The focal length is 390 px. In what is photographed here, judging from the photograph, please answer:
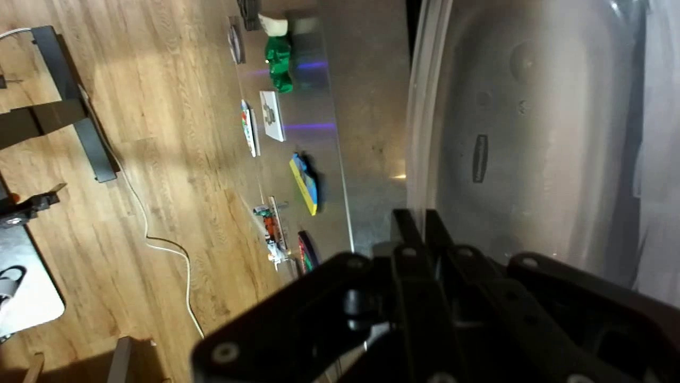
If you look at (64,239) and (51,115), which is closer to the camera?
(51,115)

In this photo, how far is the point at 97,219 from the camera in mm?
1687

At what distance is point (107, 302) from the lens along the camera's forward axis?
5.820ft

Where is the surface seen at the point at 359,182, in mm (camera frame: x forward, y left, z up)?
(298, -13, 8)

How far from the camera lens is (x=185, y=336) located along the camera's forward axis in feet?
6.405

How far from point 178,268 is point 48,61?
39.15 inches

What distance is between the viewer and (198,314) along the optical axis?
1.953m

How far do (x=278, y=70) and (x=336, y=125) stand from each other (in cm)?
8.3

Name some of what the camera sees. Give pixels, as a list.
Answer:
- clear plastic tub (532, 160)

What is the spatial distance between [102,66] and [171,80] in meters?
0.257

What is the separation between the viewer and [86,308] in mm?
1747

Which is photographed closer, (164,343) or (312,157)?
(312,157)

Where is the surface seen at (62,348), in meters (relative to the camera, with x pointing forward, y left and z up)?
(1.747, 1.247, -0.697)

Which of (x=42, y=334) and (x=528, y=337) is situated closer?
(x=528, y=337)

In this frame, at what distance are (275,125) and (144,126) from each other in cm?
146.9

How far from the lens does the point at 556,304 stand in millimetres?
112

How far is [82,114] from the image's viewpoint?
59.42 inches

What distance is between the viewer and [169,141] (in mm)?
1726
